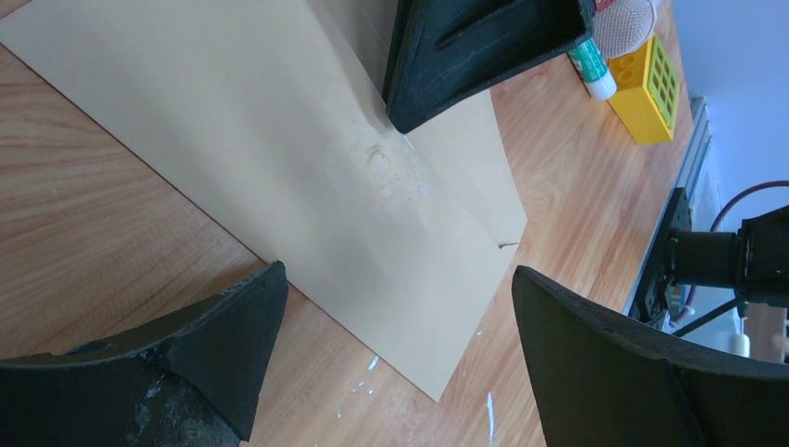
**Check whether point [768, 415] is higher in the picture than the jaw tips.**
no

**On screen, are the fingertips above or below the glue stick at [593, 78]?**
below

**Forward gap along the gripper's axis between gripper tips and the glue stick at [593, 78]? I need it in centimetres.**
21.0 centimetres

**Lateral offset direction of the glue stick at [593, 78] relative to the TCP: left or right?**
right

